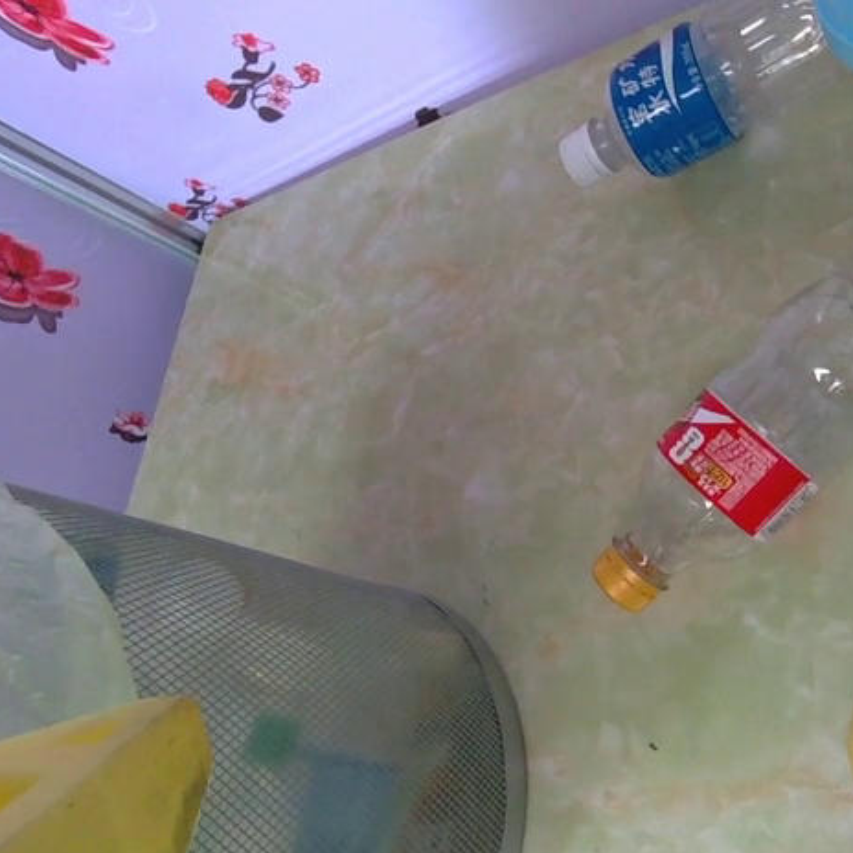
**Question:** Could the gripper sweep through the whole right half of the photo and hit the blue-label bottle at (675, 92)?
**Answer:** Yes

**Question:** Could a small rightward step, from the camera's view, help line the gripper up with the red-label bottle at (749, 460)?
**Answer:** Yes

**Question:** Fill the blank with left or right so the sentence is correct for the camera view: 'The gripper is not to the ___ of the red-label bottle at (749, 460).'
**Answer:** Right

